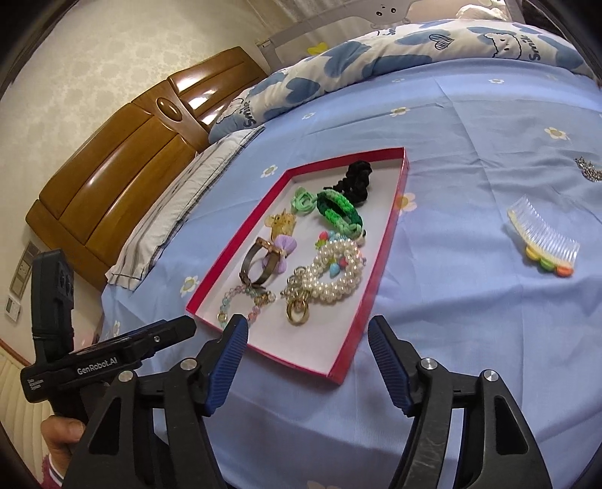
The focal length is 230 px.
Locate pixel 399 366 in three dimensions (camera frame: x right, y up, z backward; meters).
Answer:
(0.034, -0.040, -0.075)

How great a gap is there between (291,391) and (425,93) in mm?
629

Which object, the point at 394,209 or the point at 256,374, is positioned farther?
the point at 394,209

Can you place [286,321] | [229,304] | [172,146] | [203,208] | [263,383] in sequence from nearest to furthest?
1. [263,383]
2. [286,321]
3. [229,304]
4. [203,208]
5. [172,146]

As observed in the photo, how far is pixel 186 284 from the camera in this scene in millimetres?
352

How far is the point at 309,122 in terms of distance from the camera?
59.9 cm

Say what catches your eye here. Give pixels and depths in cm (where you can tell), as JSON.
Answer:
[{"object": "soft blue bedsheet", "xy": [470, 301], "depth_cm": 13.7}, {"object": "clear hair comb", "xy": [542, 241]}]

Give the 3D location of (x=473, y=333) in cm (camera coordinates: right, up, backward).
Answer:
(11.6, -5.2, -12.4)

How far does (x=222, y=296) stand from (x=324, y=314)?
14.9 cm

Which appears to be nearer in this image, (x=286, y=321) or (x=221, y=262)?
(x=286, y=321)

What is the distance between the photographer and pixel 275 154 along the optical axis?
54.9 centimetres

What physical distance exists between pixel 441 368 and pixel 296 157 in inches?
19.08

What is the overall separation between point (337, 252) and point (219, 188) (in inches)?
20.47

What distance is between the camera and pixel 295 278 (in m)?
0.238

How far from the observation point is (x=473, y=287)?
14.3 cm

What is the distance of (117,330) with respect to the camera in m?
0.414

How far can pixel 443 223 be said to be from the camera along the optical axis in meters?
0.196

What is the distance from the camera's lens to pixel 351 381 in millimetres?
148
